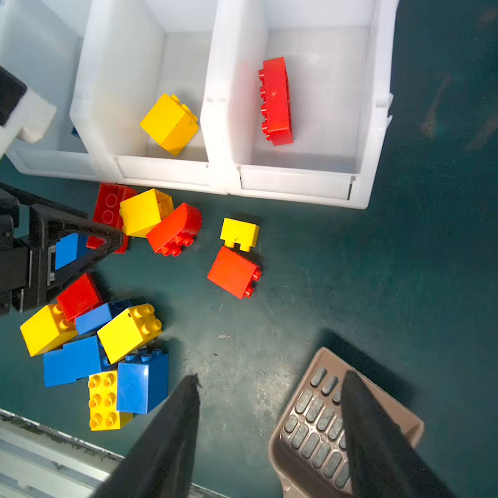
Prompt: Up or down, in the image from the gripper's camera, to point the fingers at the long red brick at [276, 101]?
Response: To line up on the long red brick at [276, 101], the camera view shows the gripper should go up.

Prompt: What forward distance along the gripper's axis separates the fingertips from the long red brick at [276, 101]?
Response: In the pointing direction, the distance still to close between the jaws and the long red brick at [276, 101] is 21.2cm.

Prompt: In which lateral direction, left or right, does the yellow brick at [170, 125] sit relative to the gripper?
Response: The yellow brick at [170, 125] is positioned to the gripper's left.

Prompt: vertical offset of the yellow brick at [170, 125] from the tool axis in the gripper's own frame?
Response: The gripper's vertical error to the yellow brick at [170, 125], expressed in its own frame, is 5.4cm up.

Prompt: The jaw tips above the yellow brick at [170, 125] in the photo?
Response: No.

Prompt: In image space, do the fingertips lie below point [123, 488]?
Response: No.

